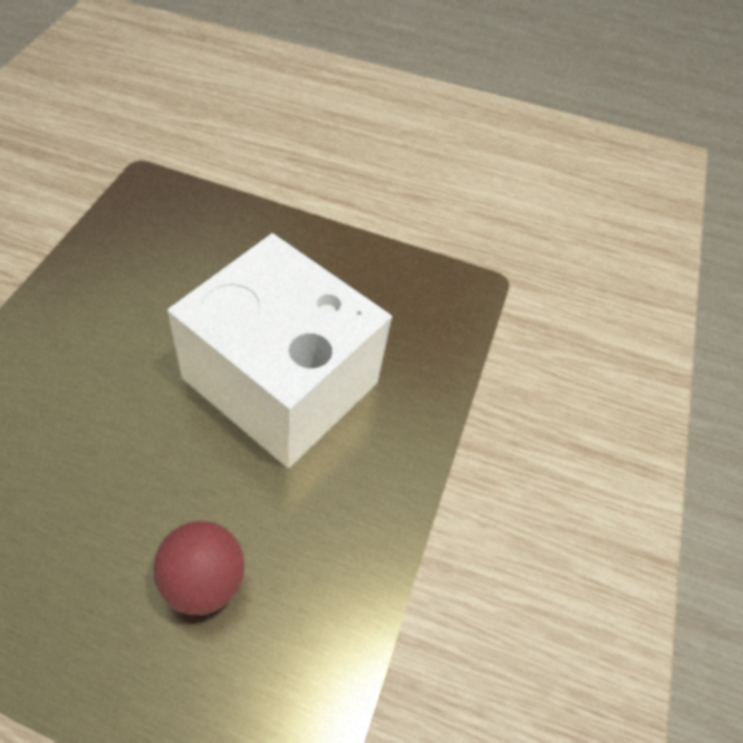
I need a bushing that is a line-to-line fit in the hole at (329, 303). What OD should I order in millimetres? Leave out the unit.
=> 17
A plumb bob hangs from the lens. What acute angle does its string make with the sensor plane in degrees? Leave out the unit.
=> 55
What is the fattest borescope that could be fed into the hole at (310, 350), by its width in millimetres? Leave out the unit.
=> 28
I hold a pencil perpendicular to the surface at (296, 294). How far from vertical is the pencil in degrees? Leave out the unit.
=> 0
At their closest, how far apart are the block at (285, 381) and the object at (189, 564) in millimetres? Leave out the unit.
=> 65
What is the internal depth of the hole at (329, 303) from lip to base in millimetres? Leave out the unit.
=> 12
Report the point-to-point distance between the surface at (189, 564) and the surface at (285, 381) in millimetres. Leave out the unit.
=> 116
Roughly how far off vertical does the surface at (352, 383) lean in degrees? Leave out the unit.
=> 0
